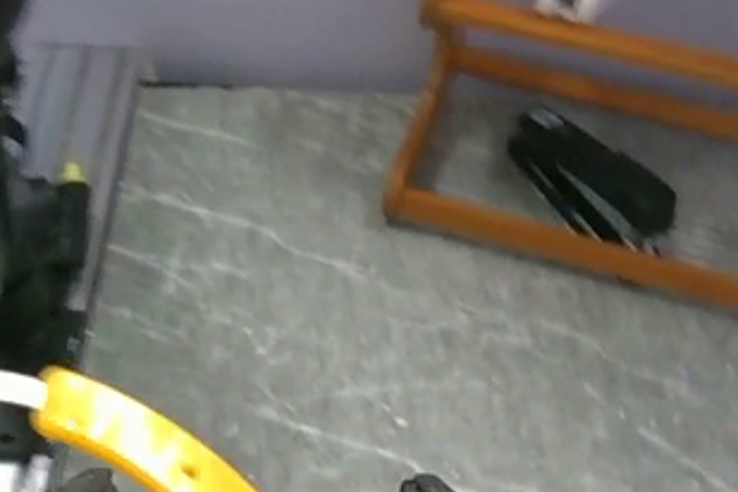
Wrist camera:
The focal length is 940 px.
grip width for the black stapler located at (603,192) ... 5.8 centimeters
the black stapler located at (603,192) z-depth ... 65.4 centimeters
